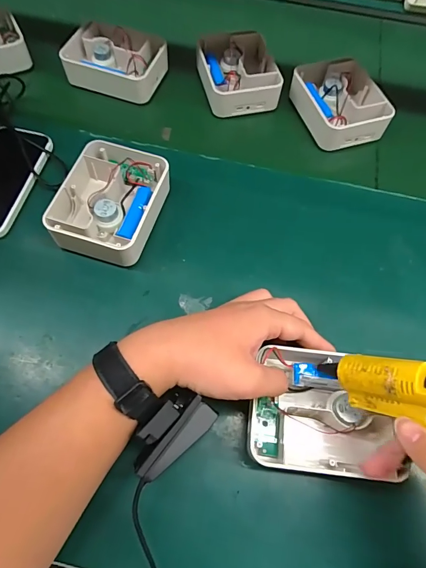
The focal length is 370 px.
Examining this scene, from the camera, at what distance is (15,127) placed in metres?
0.448

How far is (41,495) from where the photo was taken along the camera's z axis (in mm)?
253

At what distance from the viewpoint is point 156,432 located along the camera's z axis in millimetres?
267

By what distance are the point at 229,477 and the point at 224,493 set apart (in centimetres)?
1.3

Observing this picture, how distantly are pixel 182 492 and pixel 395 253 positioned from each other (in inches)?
13.34

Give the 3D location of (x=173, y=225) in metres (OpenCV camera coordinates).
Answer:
(-0.046, -0.068, 0.425)

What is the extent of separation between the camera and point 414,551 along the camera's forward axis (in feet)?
0.972

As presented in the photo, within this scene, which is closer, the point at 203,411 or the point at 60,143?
the point at 203,411

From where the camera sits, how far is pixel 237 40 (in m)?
0.529

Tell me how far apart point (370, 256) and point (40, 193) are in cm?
39.9

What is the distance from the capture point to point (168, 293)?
39.2cm

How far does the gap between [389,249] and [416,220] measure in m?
0.056

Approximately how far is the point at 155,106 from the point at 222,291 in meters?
0.323

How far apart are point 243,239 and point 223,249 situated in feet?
0.087

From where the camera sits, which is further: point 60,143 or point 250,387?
point 60,143

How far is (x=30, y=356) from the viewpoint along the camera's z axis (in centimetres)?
35.7

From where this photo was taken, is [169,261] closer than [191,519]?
No

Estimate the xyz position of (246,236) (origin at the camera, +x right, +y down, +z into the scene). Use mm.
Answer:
(38, -54, 417)

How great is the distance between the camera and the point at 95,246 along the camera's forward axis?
1.233ft

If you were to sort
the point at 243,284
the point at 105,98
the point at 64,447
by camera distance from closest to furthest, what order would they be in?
the point at 64,447 < the point at 243,284 < the point at 105,98

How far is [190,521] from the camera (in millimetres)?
302

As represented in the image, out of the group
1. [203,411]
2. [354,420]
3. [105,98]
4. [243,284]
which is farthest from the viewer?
[105,98]

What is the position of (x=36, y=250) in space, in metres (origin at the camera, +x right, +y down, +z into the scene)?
(-0.199, -0.038, 0.414)
